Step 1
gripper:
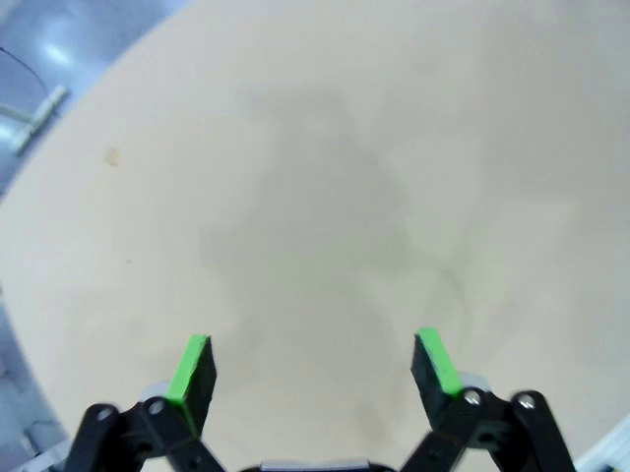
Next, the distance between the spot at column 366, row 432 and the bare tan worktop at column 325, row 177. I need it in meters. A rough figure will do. ~0.21 meters
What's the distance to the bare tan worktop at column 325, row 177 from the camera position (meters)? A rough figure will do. ~0.27 meters
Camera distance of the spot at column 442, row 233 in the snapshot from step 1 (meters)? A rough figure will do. ~0.25 meters
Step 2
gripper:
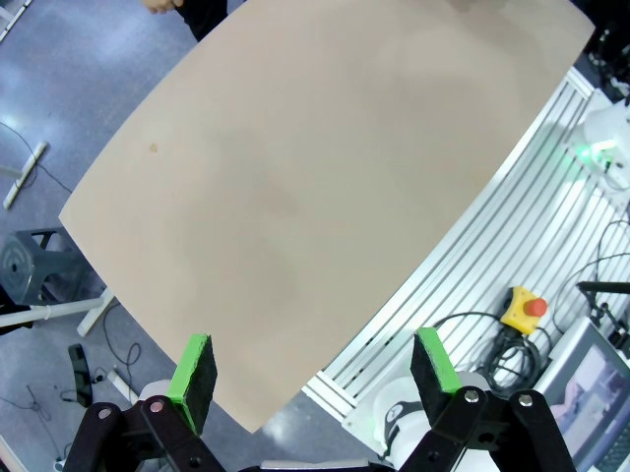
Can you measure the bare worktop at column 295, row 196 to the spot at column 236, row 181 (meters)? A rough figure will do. ~0.11 meters
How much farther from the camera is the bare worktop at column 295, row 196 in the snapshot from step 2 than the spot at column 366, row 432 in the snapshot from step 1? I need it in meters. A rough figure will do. 0.33 meters
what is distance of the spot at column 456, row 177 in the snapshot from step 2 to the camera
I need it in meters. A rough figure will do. ~0.57 meters
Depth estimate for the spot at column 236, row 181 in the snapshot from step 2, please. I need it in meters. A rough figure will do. ~0.60 meters
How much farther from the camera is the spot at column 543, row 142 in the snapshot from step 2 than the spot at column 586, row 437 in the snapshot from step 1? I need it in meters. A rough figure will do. 0.47 meters
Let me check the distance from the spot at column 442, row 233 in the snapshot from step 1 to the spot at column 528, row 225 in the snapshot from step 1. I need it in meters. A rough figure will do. ~0.07 meters
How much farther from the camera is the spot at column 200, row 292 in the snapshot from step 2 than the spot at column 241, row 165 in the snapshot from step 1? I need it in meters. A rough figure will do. 0.31 meters
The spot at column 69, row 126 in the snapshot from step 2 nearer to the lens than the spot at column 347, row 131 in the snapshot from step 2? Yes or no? No
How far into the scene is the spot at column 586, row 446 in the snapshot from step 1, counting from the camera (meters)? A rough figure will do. ~0.22 meters
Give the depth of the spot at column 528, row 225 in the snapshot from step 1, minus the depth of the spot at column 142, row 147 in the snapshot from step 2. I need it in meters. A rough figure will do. -0.37 meters
